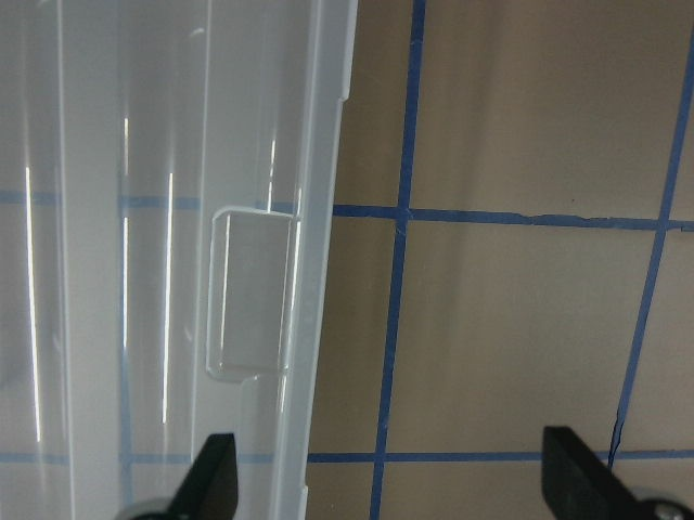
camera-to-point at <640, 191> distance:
18 inches
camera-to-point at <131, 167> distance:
16 inches
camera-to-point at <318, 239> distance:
10 inches
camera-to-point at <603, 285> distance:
18 inches
